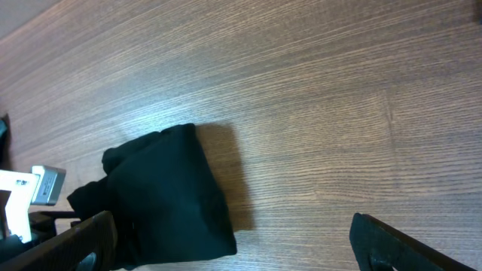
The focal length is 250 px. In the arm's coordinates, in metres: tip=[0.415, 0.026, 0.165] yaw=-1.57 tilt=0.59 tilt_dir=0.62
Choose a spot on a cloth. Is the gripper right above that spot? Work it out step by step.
Cloth: at (161, 195)
Going straight down, the gripper lands at: (299, 174)
Gap right in the image ≈ -0.145 m
Gap up in the image ≈ -0.025 m
Image right, in the arm's axes = (cos(yaw), sin(yaw)) = (cos(-1.57), sin(-1.57)) = (0.001, -1.000)
Image up, in the arm's axes = (-sin(yaw), cos(yaw)) = (1.000, 0.001)
Move = gap right × image right + gap up × image up = -0.145 × (0.001, -1.000) + (-0.025) × (1.000, 0.001) = (-0.025, 0.145) m
Target = tip + move = (0.415, 0.026) + (-0.025, 0.145) = (0.390, 0.171) m
Length of the move = √((-0.025)² + 0.145²) = 0.147 m
Lined up (within 0.02 m)? 0.147 ≥ 0.02, so no
